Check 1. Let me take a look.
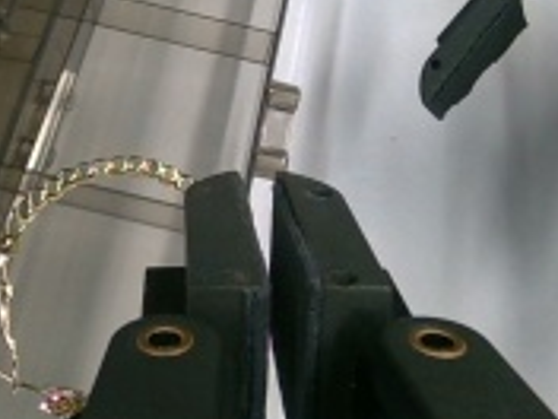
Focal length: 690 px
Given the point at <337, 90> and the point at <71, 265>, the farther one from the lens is the point at <337, 90>.
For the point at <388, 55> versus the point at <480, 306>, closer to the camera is the point at <480, 306>.
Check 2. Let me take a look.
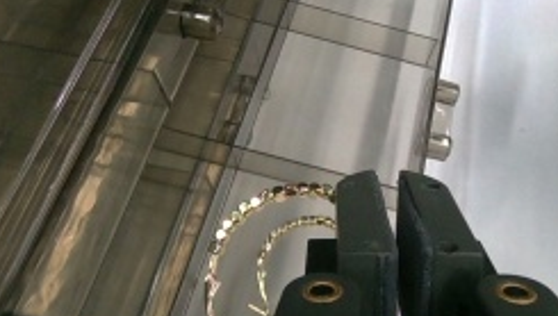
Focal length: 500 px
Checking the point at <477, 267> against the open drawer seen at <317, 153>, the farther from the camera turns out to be the open drawer seen at <317, 153>.
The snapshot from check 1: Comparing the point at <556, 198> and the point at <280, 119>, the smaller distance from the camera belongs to the point at <280, 119>.
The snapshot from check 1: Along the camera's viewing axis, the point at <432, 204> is 27 cm out.
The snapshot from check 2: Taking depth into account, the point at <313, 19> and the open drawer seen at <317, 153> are 8 cm apart.
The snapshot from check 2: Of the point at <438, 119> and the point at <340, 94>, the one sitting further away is the point at <340, 94>.
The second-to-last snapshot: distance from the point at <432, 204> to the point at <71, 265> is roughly 14 cm
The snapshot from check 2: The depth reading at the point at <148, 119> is 15 cm.
